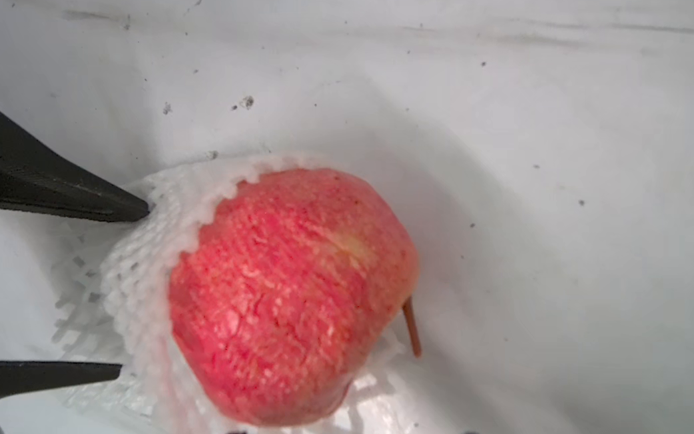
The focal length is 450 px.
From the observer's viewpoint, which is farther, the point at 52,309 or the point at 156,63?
the point at 52,309

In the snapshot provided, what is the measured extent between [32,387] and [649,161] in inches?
7.06

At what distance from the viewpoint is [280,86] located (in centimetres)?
16.1

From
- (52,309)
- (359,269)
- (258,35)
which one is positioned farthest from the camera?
(52,309)

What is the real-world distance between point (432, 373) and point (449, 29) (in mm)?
99

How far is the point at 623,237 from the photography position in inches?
4.67

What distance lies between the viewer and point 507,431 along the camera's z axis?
12.9 cm

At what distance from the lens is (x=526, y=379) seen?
0.13m

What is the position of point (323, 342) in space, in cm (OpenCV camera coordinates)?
(-0.5, 2.5, 9.8)

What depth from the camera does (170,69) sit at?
183mm

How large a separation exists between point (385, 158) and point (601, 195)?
6.3cm

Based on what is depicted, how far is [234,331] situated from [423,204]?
0.07 metres

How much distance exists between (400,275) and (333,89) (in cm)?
7.1

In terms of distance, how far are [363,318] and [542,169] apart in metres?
0.07

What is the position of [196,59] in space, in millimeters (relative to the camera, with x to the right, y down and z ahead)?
(-59, -58, 177)

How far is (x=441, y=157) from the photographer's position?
0.14 metres

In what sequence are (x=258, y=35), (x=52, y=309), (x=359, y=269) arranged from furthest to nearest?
(x=52, y=309), (x=258, y=35), (x=359, y=269)

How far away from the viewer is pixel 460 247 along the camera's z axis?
13.5 cm

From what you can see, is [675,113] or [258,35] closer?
[675,113]

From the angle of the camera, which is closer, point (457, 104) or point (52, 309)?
point (457, 104)

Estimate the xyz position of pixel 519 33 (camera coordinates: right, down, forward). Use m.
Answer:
(0.051, -0.050, 0.130)

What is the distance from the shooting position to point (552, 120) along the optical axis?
0.414 ft

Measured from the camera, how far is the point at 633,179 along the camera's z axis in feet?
0.39
